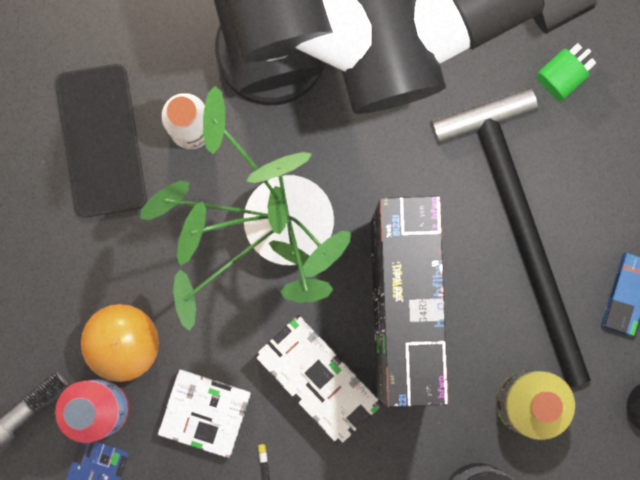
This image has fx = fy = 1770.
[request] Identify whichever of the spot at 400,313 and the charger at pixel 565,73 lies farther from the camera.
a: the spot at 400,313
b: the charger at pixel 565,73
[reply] b
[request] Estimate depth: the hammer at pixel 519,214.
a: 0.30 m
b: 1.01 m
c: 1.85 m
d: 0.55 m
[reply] c
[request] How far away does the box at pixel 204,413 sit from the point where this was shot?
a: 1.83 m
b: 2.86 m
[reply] a
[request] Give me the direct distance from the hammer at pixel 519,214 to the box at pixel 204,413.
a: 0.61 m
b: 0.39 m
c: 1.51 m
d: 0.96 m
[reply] b
